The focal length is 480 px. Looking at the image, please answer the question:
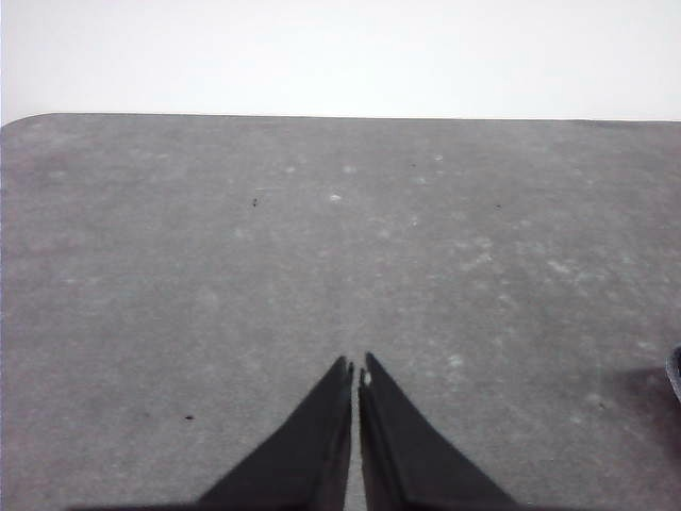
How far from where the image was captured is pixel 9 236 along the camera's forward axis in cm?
39.6

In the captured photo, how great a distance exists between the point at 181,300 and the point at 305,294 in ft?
0.28

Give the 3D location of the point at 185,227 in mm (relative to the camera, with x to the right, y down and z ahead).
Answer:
(-146, -24, 419)

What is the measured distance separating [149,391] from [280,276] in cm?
12.6

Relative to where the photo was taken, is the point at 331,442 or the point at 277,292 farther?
the point at 277,292

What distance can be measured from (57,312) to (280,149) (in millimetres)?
335

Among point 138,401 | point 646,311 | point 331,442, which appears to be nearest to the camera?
point 331,442

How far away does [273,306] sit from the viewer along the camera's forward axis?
0.33 m

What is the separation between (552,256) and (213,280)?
0.27 m

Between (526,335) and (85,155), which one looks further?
(85,155)

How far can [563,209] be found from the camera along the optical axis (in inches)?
18.69

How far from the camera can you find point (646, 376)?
288 millimetres

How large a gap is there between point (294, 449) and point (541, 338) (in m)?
0.27

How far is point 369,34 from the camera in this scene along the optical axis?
2.111 feet

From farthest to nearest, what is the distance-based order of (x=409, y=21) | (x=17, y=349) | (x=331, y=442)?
1. (x=409, y=21)
2. (x=17, y=349)
3. (x=331, y=442)

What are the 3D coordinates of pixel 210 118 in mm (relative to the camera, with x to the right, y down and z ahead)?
(-203, -192, 684)

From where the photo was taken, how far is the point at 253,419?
25.2 cm

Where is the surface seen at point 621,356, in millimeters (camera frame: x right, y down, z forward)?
(166, 63, 302)

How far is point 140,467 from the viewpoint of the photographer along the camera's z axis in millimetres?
227

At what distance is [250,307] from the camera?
0.33 metres

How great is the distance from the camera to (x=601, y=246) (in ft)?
1.36

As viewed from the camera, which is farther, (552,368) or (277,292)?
(277,292)

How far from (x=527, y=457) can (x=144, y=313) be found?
246mm
